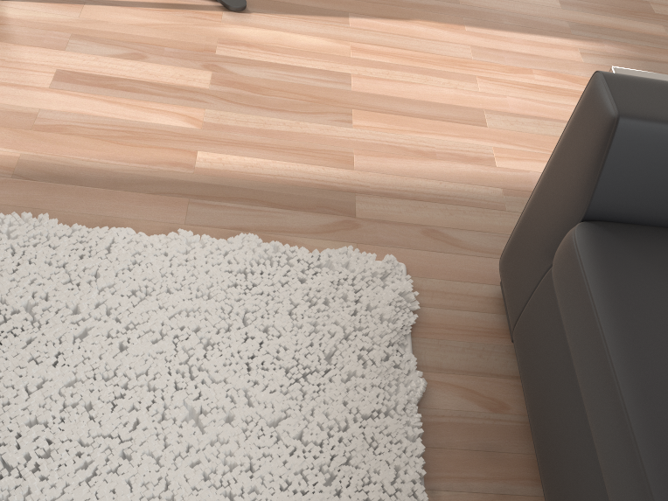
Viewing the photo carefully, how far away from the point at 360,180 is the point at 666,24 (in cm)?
164

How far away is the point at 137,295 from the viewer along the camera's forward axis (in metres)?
1.65

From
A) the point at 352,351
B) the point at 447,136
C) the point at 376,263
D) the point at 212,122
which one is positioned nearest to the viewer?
the point at 352,351

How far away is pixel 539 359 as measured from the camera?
154cm

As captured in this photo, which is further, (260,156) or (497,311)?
(260,156)

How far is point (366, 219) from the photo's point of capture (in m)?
1.95

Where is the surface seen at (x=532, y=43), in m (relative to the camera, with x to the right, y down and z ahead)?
(0.70, -0.73, 2.63)

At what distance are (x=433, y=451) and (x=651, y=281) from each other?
0.55m

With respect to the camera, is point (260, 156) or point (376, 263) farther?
point (260, 156)

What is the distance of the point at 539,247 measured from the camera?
5.19 feet

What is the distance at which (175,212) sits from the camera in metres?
1.85

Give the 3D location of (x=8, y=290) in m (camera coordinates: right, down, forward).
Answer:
(-0.66, 0.08, 1.60)

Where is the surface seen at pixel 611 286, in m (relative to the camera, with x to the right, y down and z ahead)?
(0.47, 0.06, 1.30)

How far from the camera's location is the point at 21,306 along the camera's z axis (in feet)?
5.21

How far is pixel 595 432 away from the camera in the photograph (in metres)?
1.24

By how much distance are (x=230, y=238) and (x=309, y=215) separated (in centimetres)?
22

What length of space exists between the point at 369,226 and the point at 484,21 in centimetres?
115

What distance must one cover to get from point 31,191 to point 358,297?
80 centimetres

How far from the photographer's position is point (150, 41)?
2.26m

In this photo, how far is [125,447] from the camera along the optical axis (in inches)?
56.7

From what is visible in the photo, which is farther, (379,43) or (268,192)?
(379,43)

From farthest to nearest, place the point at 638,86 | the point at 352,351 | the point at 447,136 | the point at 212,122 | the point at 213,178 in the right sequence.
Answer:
the point at 447,136 > the point at 212,122 > the point at 213,178 > the point at 352,351 > the point at 638,86

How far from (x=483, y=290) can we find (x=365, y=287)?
0.30m
